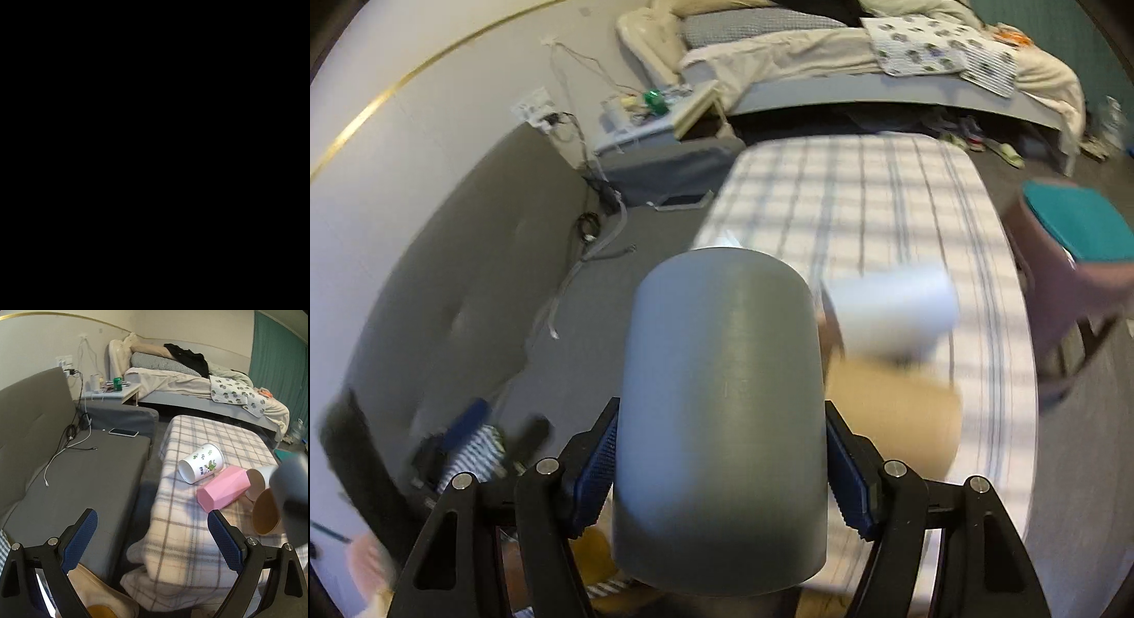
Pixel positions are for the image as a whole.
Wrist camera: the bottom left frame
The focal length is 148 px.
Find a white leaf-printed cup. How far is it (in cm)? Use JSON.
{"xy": [202, 466], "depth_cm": 27.5}
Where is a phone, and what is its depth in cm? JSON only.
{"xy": [124, 432], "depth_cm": 83.0}
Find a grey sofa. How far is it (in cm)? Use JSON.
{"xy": [73, 474], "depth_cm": 57.8}
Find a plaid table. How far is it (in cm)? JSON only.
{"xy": [206, 430], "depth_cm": 49.3}
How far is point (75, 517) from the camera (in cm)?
43.7
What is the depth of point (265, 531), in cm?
19.3
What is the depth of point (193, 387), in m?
1.27
